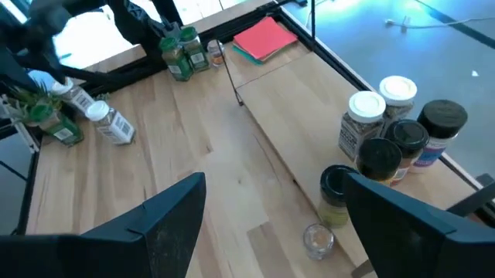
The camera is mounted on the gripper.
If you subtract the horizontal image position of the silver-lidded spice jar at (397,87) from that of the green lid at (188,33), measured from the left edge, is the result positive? no
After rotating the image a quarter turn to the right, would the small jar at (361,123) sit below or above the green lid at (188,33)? below
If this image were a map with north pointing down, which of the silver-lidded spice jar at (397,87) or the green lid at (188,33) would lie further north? the silver-lidded spice jar
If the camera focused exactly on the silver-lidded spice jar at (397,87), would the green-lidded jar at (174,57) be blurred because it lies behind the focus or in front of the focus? behind the focus
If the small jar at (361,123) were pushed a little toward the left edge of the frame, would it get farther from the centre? no
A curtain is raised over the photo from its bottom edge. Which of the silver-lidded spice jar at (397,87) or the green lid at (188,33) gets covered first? the silver-lidded spice jar
